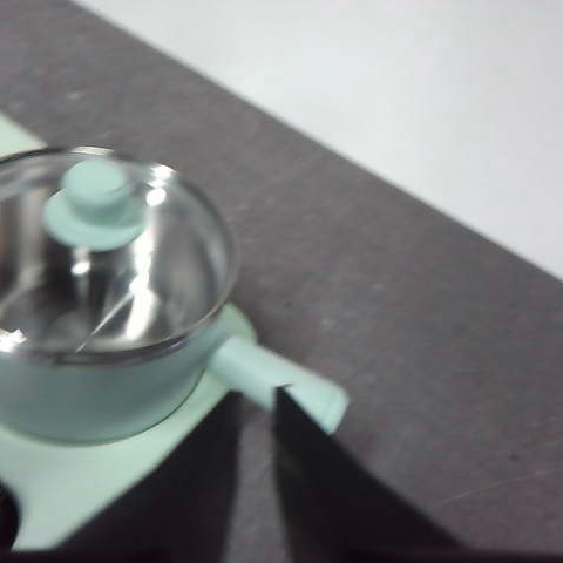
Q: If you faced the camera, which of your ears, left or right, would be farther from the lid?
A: left
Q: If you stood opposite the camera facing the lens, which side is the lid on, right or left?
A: right
